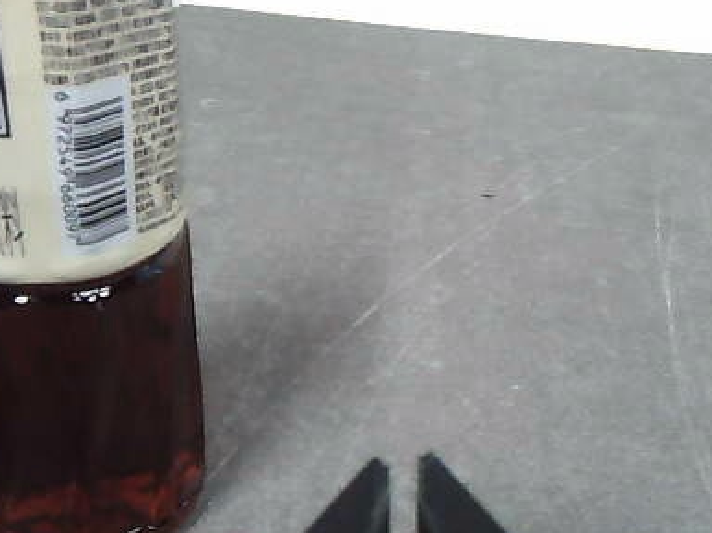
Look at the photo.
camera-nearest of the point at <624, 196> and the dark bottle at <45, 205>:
The dark bottle at <45, 205>.
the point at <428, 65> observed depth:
617 millimetres.
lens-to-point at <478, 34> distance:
685 millimetres.
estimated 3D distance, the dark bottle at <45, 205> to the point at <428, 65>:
477 millimetres.
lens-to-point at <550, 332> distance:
347 millimetres.
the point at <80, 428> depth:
211 millimetres.
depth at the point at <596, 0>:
666 millimetres.
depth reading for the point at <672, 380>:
326 millimetres.
